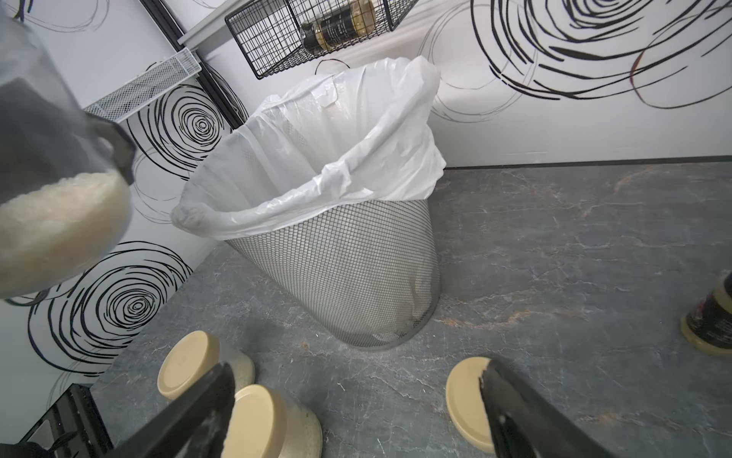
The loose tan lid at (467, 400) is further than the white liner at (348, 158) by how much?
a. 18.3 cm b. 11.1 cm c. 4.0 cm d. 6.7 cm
b

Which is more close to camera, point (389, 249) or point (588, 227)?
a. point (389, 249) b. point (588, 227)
a

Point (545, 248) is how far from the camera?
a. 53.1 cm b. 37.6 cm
b

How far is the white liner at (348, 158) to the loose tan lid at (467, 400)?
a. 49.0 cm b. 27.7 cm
b

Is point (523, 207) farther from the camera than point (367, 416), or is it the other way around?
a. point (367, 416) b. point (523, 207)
b

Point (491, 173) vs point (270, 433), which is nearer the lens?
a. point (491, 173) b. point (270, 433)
b

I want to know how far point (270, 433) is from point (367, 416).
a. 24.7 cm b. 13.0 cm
b

